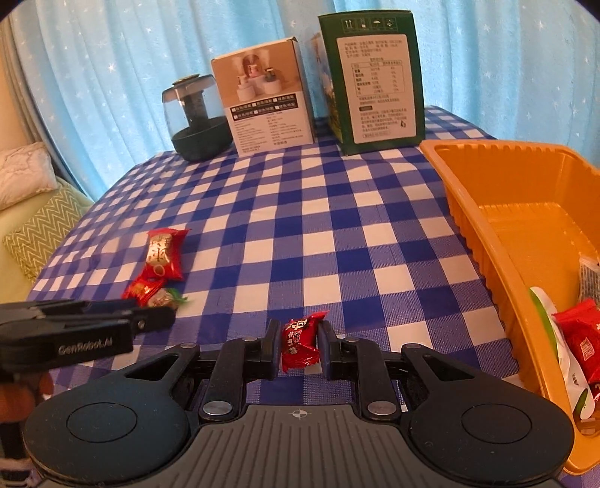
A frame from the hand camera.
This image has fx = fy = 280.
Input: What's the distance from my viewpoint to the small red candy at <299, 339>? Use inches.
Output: Estimated at 5.0 in.
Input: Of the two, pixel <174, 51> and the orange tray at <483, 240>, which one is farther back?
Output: It would be pixel <174, 51>.
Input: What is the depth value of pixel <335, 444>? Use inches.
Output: 1.8 in or so.
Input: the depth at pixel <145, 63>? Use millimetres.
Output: Maybe 620 mm.
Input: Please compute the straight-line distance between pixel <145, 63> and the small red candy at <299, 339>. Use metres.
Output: That's roughly 0.946 m.
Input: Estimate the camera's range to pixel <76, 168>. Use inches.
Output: Around 38.9 in.
